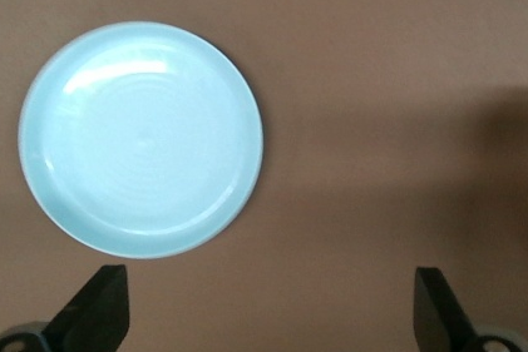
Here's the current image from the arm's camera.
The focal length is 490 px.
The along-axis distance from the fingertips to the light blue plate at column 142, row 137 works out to 23.1 cm.
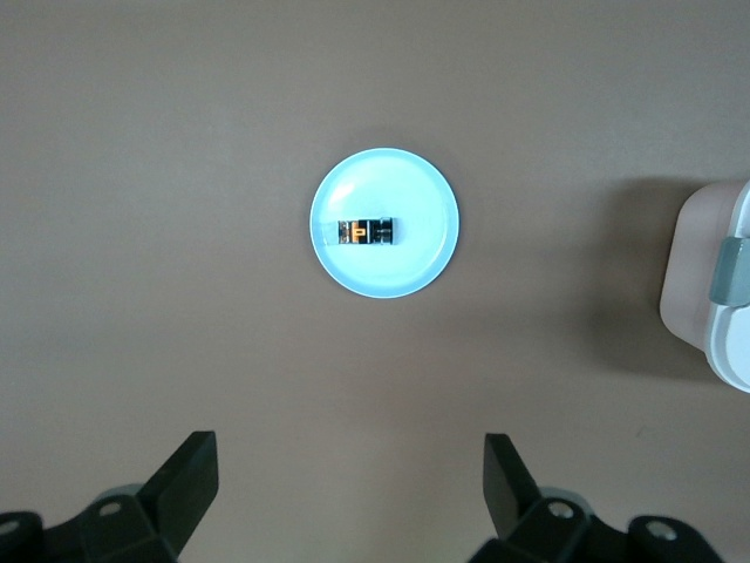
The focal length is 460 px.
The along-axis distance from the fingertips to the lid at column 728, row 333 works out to 27.2 cm.
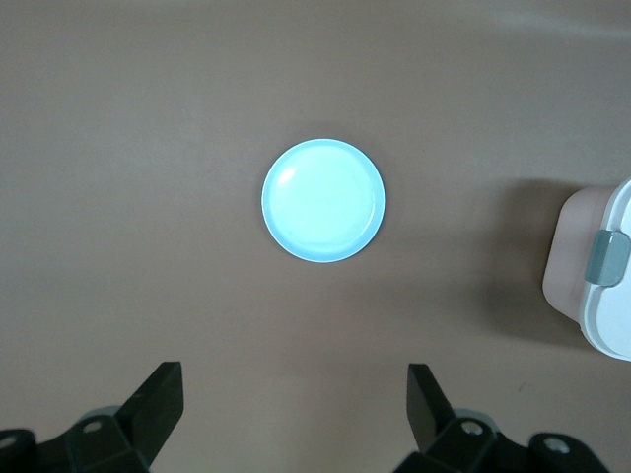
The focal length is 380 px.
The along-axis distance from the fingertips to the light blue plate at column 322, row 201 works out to 43.4 cm.
